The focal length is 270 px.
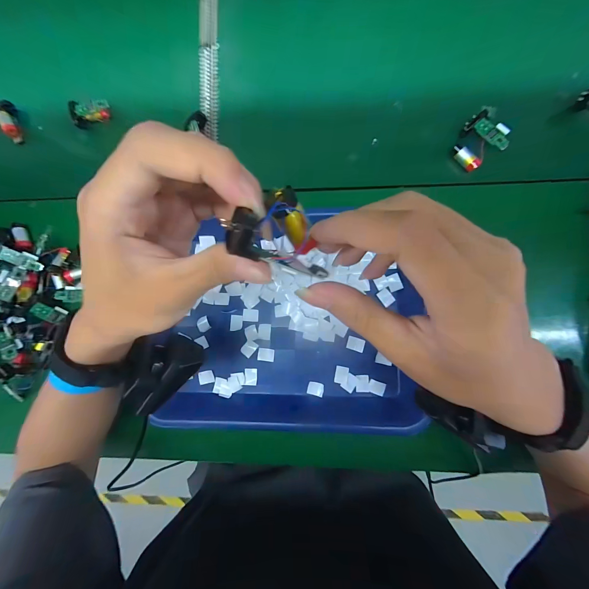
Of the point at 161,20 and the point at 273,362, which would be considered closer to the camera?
the point at 273,362

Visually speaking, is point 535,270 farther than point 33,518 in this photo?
Yes

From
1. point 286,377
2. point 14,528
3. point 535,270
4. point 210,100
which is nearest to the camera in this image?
point 14,528

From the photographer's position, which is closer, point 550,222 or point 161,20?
point 550,222

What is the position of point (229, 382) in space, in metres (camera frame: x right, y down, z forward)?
(-0.080, 0.109, 0.332)

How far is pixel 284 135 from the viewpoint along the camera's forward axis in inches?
17.05

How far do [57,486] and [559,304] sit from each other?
0.610 metres

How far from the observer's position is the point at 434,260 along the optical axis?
0.309 ft

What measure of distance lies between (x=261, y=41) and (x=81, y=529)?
23.26 inches

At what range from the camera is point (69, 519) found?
0.735 ft

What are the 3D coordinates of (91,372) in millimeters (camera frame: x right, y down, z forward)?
(-138, 53, 182)

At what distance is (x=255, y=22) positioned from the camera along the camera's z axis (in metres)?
0.370

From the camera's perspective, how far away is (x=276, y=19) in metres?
0.374

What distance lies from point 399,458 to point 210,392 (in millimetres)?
264

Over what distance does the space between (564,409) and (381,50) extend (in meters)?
0.466

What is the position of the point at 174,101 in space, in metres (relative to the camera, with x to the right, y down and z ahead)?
(-0.274, -0.441, 0.612)

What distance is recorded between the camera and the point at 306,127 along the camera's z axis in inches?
16.93

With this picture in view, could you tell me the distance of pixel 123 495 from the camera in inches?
44.05

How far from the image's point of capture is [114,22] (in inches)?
19.30

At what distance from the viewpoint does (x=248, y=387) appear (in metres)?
0.332

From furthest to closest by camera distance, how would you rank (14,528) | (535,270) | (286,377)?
1. (535,270)
2. (286,377)
3. (14,528)

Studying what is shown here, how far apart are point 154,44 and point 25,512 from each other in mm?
752

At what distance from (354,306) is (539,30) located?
633 mm
